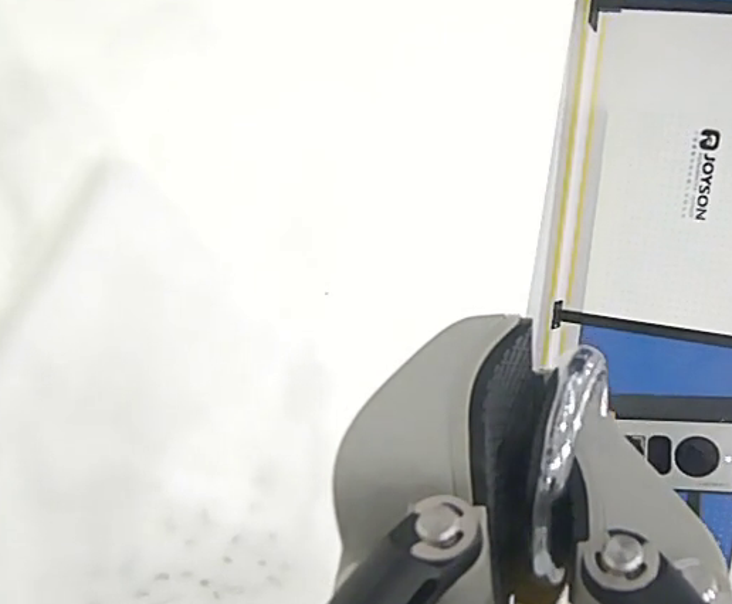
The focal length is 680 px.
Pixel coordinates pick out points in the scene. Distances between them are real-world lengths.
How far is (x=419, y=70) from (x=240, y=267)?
18.2cm

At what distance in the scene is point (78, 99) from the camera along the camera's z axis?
247 mm

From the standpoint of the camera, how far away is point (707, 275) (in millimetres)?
2938

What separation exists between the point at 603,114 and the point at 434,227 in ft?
9.779

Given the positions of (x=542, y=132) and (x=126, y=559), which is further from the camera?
(x=542, y=132)

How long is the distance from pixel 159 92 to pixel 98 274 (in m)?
0.068

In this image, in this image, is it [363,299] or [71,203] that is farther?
[363,299]

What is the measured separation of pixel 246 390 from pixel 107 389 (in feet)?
0.254

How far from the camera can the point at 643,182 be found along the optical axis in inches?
120.76

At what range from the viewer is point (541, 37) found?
1.959 ft

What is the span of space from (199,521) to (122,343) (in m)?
0.096

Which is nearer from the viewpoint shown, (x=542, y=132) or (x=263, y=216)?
(x=263, y=216)

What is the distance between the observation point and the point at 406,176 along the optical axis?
1.439ft

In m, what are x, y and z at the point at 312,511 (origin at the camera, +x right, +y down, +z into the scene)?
(-0.032, 0.123, 0.409)

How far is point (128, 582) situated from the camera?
293 mm

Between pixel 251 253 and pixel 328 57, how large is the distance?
0.103 meters

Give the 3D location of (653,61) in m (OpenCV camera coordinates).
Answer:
(1.277, -1.108, 2.997)

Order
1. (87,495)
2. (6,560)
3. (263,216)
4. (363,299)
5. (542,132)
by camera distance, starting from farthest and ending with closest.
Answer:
(542,132)
(363,299)
(263,216)
(87,495)
(6,560)

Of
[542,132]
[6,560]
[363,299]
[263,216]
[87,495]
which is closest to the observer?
[6,560]

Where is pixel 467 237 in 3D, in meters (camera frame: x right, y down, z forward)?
(0.078, -0.051, 0.538)

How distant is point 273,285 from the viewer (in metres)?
0.347

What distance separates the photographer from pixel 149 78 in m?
0.269

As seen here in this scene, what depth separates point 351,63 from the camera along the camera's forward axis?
0.368m
